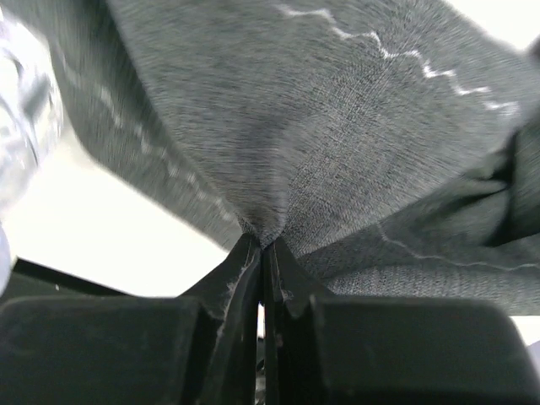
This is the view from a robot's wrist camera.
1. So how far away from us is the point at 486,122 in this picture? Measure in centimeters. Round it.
14 cm.
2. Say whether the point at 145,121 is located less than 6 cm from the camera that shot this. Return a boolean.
False
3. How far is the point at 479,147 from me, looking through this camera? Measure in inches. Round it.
5 in.
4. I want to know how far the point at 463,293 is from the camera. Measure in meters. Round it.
0.17 m.
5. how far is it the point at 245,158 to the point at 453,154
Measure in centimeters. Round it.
9 cm.
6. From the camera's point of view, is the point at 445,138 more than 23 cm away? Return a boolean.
False
